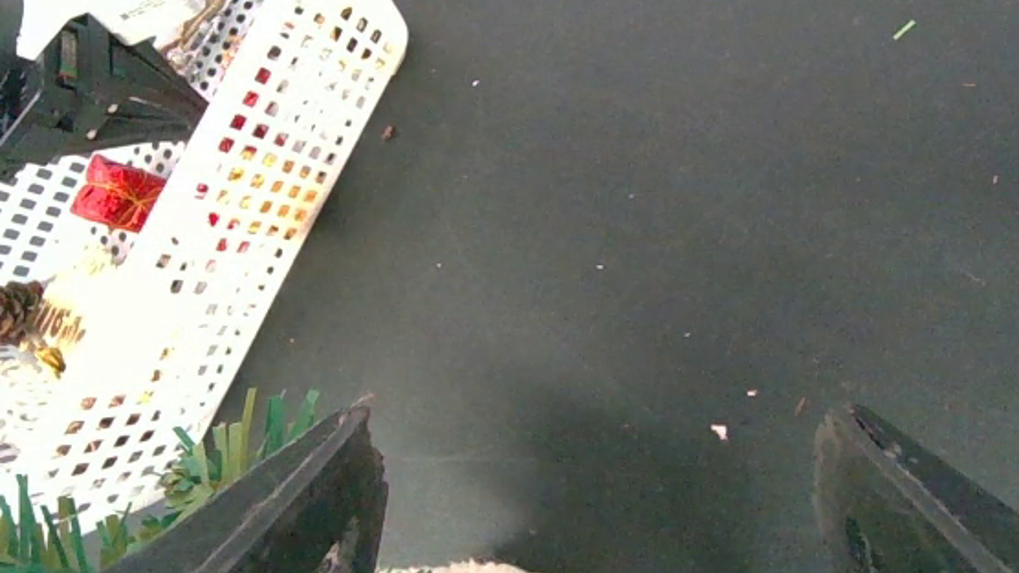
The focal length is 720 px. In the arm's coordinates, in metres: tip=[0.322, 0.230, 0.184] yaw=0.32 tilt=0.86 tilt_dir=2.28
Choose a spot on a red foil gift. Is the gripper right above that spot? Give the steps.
Red foil gift: pixel (120, 193)
Spot straight below the gripper: (804, 441)
Offset right in the picture ≈ -0.350 m
Offset up in the picture ≈ 0.127 m
Picture right, in the arm's axes = (cos(yaw), sin(yaw)) = (cos(0.32), sin(0.32)) = (0.949, 0.315)
Picture up, in the arm's axes = (-sin(yaw), cos(yaw)) = (-0.315, 0.949)
Move = offset right * picture right + offset up * picture up = -0.350 * (0.949, 0.315) + 0.127 * (-0.315, 0.949) = (-0.372, 0.010) m
New position = tip + move = (0.322, 0.230) + (-0.372, 0.010) = (-0.050, 0.240) m
Distance to move = sqrt((-0.372)^2 + 0.010^2) = 0.372 m
Lined up (within 0.02 m)? 0.372 >= 0.02, so no
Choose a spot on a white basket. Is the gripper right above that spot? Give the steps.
White basket: pixel (173, 324)
Spot straight below the gripper: (804, 441)
Offset right in the picture ≈ -0.245 m
Offset up in the picture ≈ 0.044 m
Picture right, in the arm's axes = (cos(yaw), sin(yaw)) = (cos(0.32), sin(0.32)) = (0.949, 0.315)
Picture up, in the arm's axes = (-sin(yaw), cos(yaw)) = (-0.315, 0.949)
Move = offset right * picture right + offset up * picture up = -0.245 * (0.949, 0.315) + 0.044 * (-0.315, 0.949) = (-0.246, -0.035) m
New position = tip + move = (0.322, 0.230) + (-0.246, -0.035) = (0.076, 0.195) m
Distance to move = sqrt((-0.246)^2 + (-0.035)^2) = 0.248 m
Lined up (within 0.02 m)? 0.248 >= 0.02, so no
